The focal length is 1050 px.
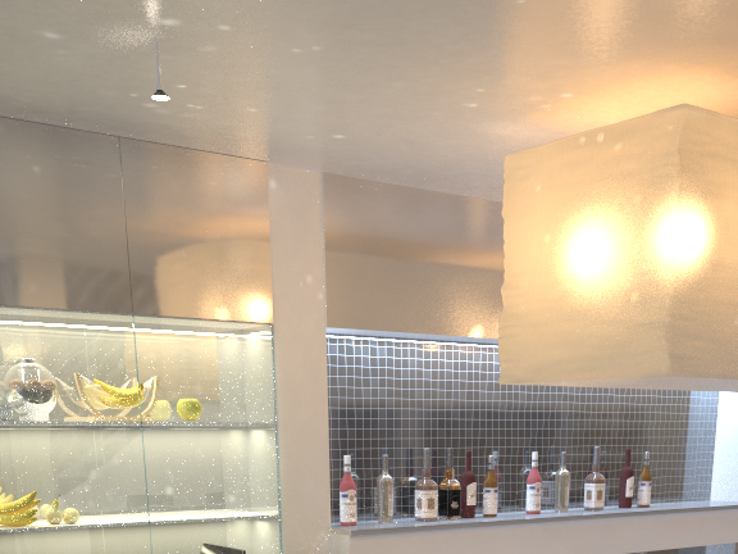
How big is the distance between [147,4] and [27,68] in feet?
1.26

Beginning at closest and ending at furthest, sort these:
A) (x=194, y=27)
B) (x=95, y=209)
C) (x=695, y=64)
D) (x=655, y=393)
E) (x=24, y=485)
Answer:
(x=194, y=27) < (x=695, y=64) < (x=24, y=485) < (x=95, y=209) < (x=655, y=393)

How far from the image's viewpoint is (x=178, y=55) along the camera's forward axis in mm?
2044

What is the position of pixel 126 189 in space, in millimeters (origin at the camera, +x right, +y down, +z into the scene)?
(-501, -158, 2528)

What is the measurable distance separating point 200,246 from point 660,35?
110 centimetres

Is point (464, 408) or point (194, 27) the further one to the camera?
point (464, 408)

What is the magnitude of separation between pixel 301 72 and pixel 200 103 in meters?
0.27

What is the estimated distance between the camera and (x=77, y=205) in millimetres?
2461

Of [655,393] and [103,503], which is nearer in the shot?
[103,503]

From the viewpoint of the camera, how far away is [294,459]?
269 centimetres

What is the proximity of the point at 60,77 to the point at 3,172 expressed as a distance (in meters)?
0.31

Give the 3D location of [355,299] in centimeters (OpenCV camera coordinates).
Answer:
(-3, 5, 284)

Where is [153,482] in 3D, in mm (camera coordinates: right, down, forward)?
(-491, 424, 2461)

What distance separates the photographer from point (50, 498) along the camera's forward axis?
232 centimetres

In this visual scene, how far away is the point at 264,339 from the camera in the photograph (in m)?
2.67

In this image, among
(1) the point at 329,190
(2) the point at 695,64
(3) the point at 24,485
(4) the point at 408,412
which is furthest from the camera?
(4) the point at 408,412

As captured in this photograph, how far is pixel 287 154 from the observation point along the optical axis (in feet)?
8.76

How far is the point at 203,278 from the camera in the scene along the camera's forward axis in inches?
102

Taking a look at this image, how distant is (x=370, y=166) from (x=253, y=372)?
53cm

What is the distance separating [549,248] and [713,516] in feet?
5.48

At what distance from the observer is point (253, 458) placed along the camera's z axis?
2616mm

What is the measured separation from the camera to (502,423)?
3.27 m

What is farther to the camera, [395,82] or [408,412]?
[408,412]
